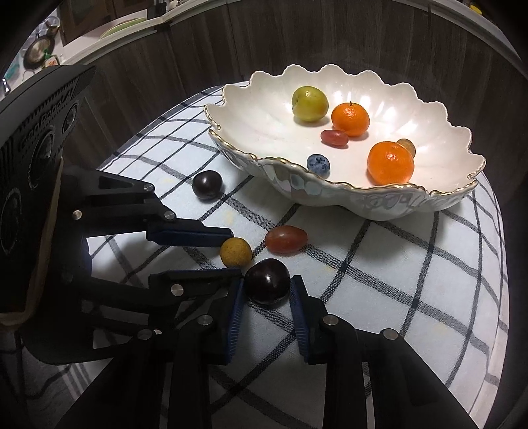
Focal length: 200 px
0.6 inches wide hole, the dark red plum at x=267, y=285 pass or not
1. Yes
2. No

2

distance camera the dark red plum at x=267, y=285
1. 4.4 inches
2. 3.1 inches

1

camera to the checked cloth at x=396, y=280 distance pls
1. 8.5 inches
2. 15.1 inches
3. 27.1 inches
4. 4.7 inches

4

